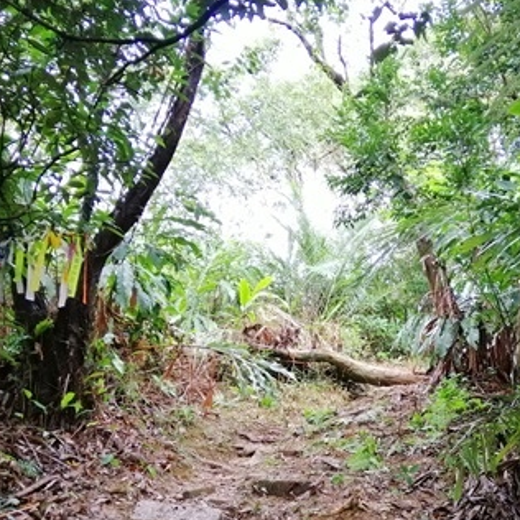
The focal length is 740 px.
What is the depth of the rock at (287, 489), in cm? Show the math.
Opposite edges: (251, 488), (316, 488)
Actual span ≈ 35.3 cm
Span in pixels = 316 − 251 = 65 px
Distance from the camera = focal length × actual span / span in pixels = 740 × 35.3 / 65 = 401.9 cm
